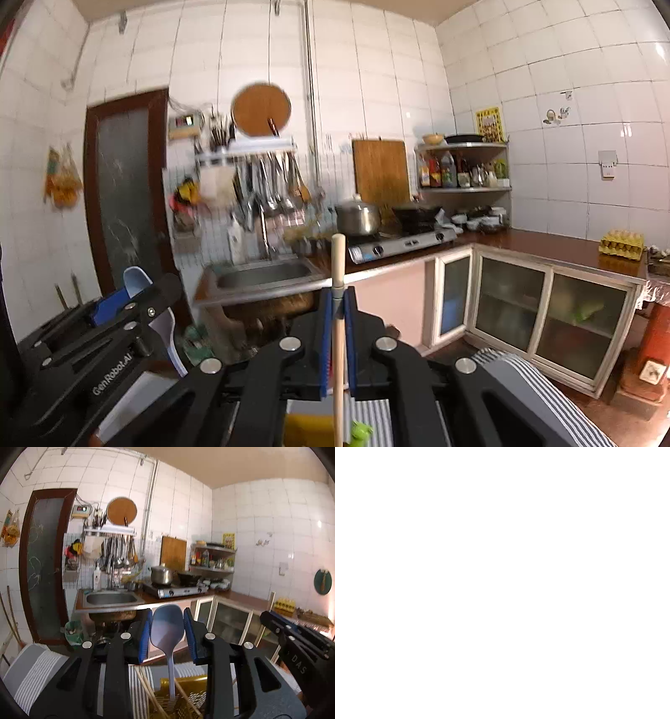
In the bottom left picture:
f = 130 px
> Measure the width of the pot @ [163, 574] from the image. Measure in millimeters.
228mm
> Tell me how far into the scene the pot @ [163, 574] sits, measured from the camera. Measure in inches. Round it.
51in
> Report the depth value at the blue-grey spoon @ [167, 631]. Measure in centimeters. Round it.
11cm
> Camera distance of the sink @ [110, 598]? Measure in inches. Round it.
42in
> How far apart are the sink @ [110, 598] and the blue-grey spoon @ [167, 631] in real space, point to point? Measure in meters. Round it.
1.10m
